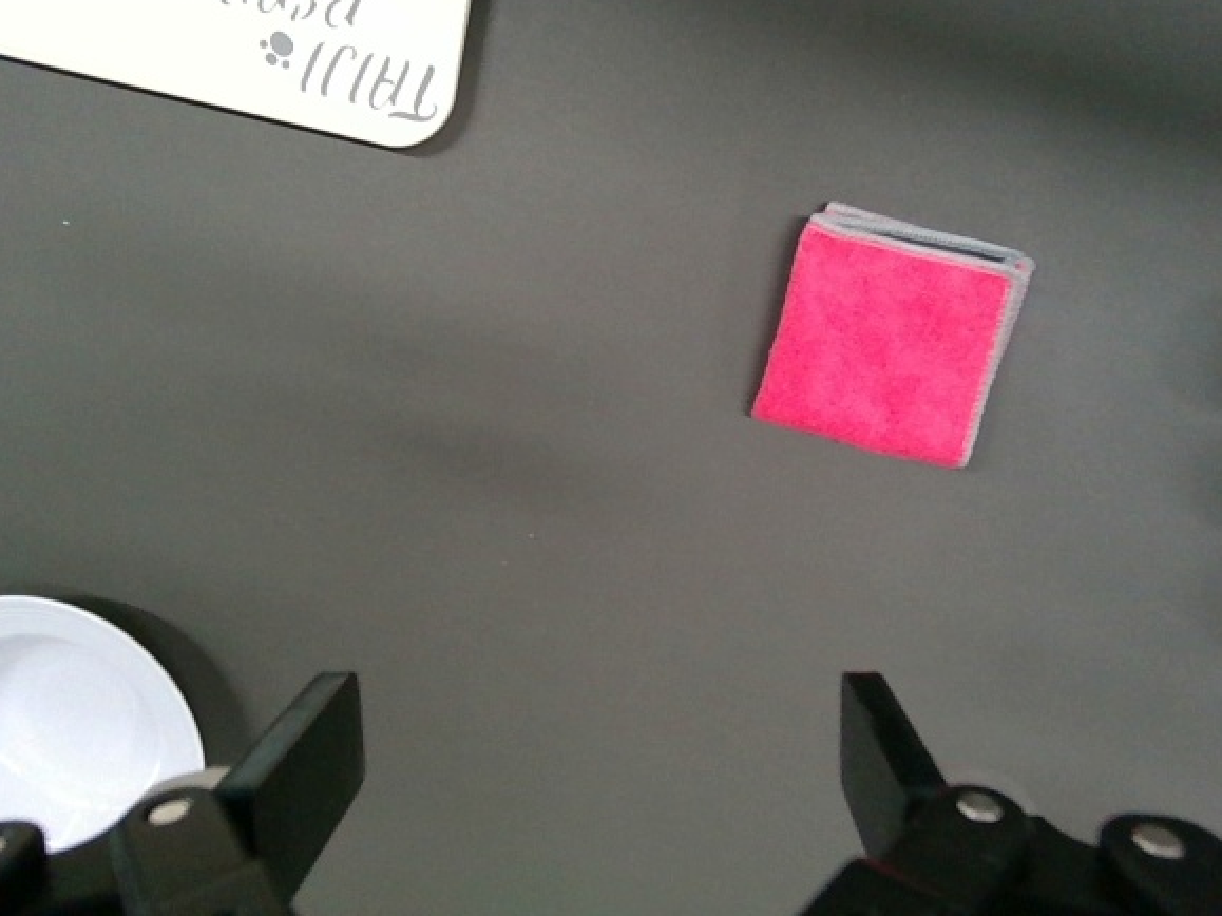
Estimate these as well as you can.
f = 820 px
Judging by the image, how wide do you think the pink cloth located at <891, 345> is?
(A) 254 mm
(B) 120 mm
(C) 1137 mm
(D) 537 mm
(B) 120 mm
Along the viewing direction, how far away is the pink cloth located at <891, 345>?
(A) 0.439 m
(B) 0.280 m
(A) 0.439 m
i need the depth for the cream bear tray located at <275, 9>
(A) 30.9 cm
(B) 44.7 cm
(B) 44.7 cm
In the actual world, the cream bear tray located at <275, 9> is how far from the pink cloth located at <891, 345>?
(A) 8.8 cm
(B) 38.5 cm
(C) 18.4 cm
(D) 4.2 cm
(B) 38.5 cm
